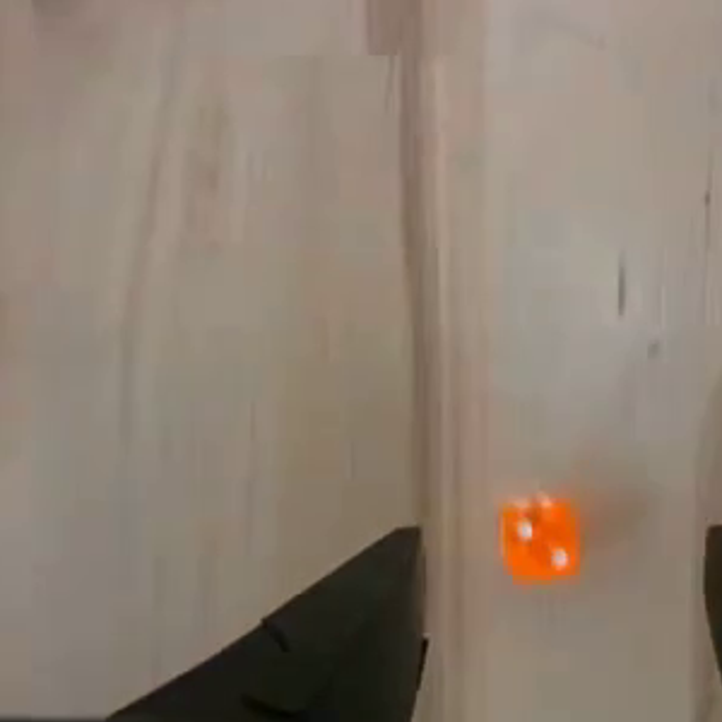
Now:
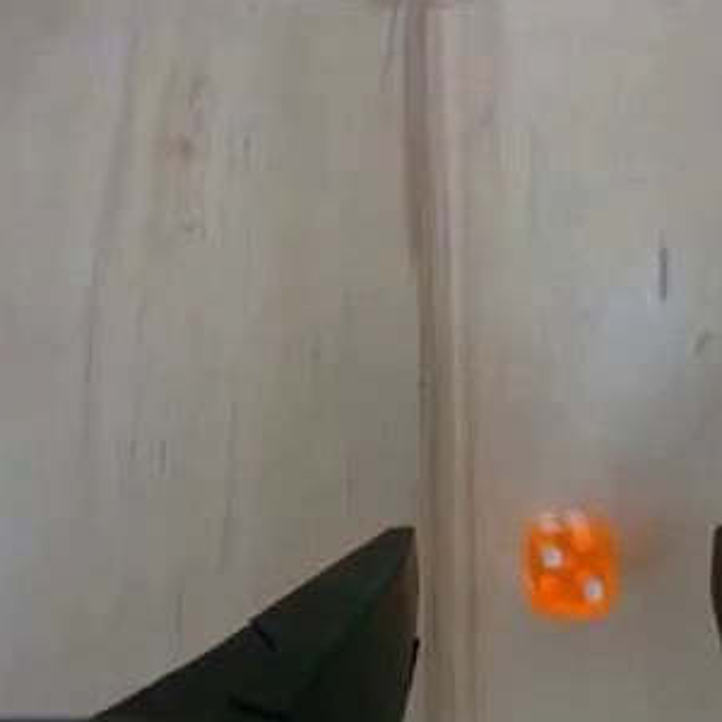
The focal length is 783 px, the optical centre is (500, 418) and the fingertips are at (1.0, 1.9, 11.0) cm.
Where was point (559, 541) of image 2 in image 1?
[530, 515]
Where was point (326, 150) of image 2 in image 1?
[334, 179]
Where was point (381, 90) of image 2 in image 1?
[381, 128]
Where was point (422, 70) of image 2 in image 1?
[416, 111]
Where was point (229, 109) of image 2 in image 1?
[250, 143]
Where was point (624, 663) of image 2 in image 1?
[587, 620]
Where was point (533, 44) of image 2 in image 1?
[510, 90]
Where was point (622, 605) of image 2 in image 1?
[587, 572]
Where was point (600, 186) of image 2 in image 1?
[567, 213]
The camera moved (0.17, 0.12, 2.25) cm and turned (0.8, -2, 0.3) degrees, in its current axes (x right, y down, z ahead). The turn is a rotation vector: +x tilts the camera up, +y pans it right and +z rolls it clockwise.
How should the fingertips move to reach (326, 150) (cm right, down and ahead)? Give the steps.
Match in image 1: (334, 179)
Lens distortion: small
Corrected for the turn = (334, 179) rotated by (-0.8, 2, -0.3) degrees = (362, 193)
Shift in y = 193 - 150 = 43 px
Pixels from centre = 193 - 418 = -225 px
Depth = (focal length * move down - pixels from centre * move ahead) / shift = (783 * 0.12 - (-225) * 2.25) / 43 = (93.96 - (-506.25)) / 43 = 600.21 / 43 = 14.0 cm
Right of the camera = (x - centre x) * depth / focal length = (326 - 500) * 14.0 / 783 = -3.1 cm
Down from the camera = (y - centre y) * depth / focal length = (150 - 418) * 14.0 / 783 = -4.8 cm
Offset = (right, down, depth) - fingertips = (-3.1, -4.8, 14.0) - (1.0, 1.9, 11.0) = (-4.1, -6.7, 3.0) cm
Between the fingers? no
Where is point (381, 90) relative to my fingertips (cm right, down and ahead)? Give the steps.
Match in image 1: (381, 128)
Lens distortion: small
Corrected for the turn = (381, 128) rotated by (-0.8, 2, -0.3) degrees = (408, 142)
Shift in y = 142 - 90 = 52 px
Pixels from centre = 142 - 418 = -276 px
Depth = (focal length * move down - pixels from centre * move ahead) / shift = (783 * 0.12 - (-276) * 2.25) / 52 = (93.96 - (-621)) / 52 = 714.96 / 52 = 13.7 cm
Right of the camera = (x - centre x) * depth / focal length = (381 - 500) * 13.7 / 783 = -2.1 cm
Down from the camera = (y - centre y) * depth / focal length = (90 - 418) * 13.7 / 783 = -5.7 cm
Offset = (right, down, depth) - fingertips = (-2.1, -5.7, 13.7) - (1.0, 1.9, 11.0) = (-3.1, -7.6, 2.7) cm
Between the fingers? no
